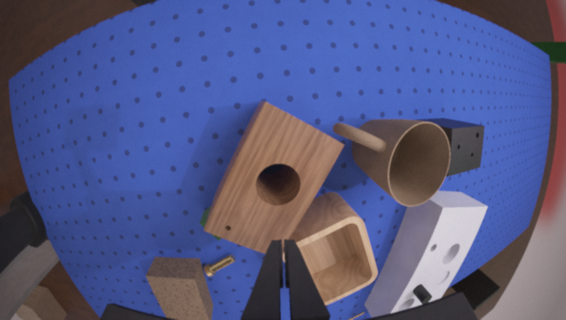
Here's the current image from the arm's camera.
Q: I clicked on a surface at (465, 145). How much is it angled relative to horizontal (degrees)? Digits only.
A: 0
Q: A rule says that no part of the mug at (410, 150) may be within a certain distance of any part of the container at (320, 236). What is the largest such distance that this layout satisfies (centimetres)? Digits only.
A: 3.3
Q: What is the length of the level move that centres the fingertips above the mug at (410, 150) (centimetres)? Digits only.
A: 12.4
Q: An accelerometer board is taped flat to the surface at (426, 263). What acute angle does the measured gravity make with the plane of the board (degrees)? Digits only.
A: 90
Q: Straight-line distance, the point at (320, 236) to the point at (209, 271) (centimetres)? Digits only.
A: 14.3
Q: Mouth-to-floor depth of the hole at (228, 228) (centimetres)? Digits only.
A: 0.4
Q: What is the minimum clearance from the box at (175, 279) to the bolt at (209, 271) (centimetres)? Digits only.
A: 0.4
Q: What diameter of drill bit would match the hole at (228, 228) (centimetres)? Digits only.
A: 0.4
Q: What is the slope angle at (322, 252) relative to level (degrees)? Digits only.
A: 0
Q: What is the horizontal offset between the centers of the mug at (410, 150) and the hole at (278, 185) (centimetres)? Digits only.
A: 11.8
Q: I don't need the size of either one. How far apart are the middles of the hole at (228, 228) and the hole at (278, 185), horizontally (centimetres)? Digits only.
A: 5.0
